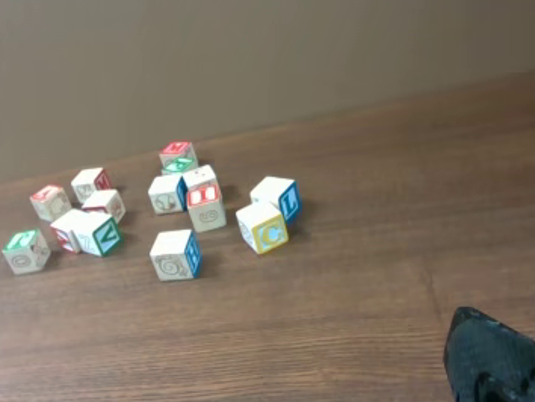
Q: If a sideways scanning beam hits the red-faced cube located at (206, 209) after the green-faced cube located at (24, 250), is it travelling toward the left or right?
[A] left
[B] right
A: B
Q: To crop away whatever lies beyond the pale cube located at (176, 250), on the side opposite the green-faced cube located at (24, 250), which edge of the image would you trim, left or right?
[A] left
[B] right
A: B
